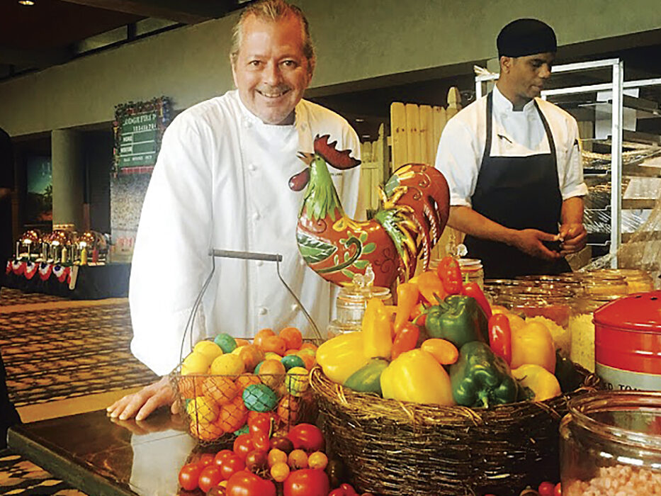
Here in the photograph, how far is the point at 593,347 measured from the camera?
1.25 m

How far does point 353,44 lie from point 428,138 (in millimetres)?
1428

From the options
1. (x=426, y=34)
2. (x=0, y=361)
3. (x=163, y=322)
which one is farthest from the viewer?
(x=426, y=34)

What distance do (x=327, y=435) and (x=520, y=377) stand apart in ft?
0.93

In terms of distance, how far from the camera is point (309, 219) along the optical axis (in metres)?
1.37

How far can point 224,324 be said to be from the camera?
78.7 inches

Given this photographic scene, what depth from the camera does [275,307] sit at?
201cm

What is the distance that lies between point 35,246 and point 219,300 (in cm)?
836

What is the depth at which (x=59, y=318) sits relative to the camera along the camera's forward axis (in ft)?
23.8

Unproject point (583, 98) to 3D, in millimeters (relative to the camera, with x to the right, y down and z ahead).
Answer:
(1416, -835, 4216)

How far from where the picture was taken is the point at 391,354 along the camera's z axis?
40.4 inches

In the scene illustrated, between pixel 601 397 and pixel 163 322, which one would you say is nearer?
pixel 601 397

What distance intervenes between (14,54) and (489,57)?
25.3ft

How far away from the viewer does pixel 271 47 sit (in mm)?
1741

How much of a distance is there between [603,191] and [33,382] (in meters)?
3.57

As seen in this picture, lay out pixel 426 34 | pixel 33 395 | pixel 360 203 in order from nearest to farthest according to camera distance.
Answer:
pixel 360 203 → pixel 33 395 → pixel 426 34

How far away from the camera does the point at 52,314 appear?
7.52 meters

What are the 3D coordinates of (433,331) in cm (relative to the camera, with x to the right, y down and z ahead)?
(14, 11, 100)

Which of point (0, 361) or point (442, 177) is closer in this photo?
point (442, 177)

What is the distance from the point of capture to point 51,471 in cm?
126

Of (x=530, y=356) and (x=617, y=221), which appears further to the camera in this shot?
(x=617, y=221)

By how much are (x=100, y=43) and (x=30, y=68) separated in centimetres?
223

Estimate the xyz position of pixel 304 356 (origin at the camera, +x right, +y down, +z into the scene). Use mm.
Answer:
(-43, 183, 1274)
